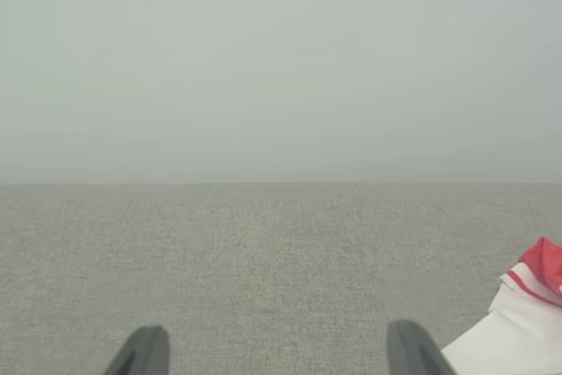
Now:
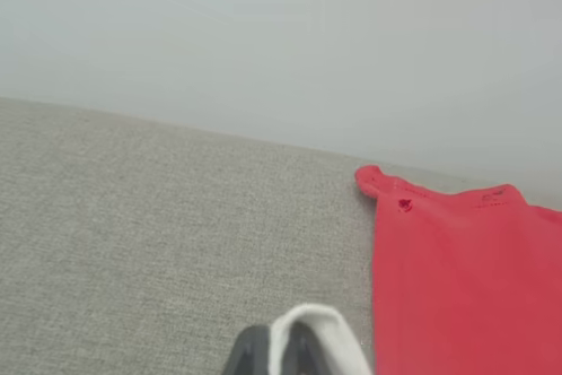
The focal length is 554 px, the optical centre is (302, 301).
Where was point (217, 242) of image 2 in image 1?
[147, 280]
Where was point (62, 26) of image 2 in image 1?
[0, 112]
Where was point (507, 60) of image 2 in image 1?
[388, 71]
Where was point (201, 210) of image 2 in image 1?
[133, 257]
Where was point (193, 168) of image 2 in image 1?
[124, 222]
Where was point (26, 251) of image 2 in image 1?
out of view
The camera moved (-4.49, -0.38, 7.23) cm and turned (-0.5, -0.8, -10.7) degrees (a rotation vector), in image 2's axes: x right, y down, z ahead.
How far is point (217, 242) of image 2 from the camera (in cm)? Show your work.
Same point in image 1: (147, 280)
Lens distortion: small
Without the rotation = (147, 280) rotated by (0.5, 0.8, 10.7) degrees = (162, 248)
Shift in x = 162 − 217 = -55 px
Pixels from centre = 162 − 302 = -140 px
Depth = (focal length × move right − pixels from centre × move ahead) / shift = (554 × (-4.49) − (-140) × 7.23) / (-55) = (-2487.46 − (-1012.2)) / (-55) = -1475.26 / (-55) = 26.8 cm
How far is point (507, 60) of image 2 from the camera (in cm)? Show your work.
Same point in image 1: (388, 71)
Lens distortion: small
Without the rotation = (388, 71) rotated by (0.5, 0.8, 10.7) degrees = (438, 86)
Shift in x = 438 − 507 = -69 px
Pixels from centre = 438 − 302 = 136 px
Depth = (focal length × move right − pixels from centre × move ahead) / shift = (554 × (-4.49) − 136 × 7.23) / (-69) = (-2487.46 − 983.28) / (-69) = -3470.74 / (-69) = 50.3 cm
